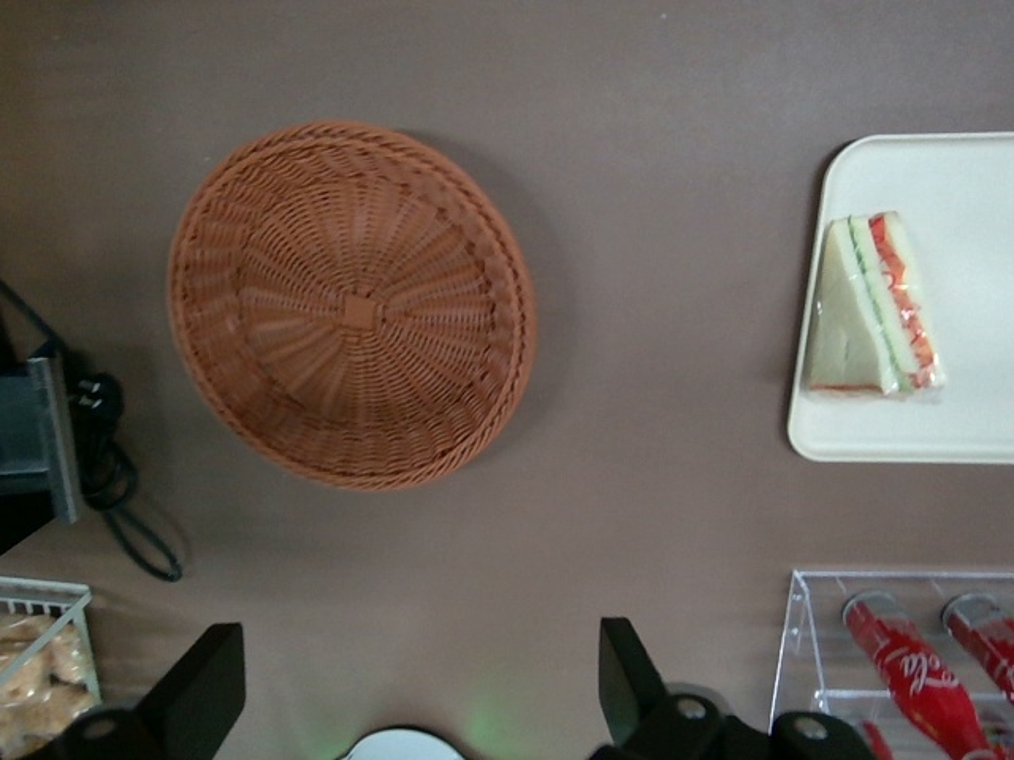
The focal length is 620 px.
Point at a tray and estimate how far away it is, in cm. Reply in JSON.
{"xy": [967, 190], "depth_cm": 46.0}
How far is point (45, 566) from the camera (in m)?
0.658
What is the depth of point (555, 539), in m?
0.598
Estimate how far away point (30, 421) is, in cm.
53.1
